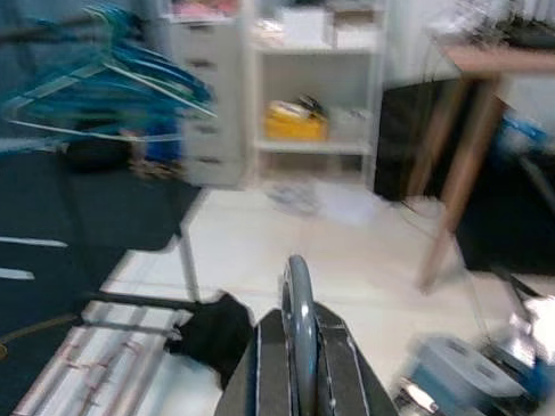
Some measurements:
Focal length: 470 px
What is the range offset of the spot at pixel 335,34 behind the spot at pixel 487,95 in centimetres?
64.2 centimeters
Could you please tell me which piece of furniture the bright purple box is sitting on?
The bright box is yellow rather than purple, and it is sitting on a white shelf.
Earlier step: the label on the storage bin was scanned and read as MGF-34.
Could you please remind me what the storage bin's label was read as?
The storage bin's label was read as MGF-34.
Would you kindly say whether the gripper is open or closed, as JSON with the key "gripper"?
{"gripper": "closed"}
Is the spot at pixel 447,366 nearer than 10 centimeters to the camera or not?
no
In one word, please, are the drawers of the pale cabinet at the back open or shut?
Shut
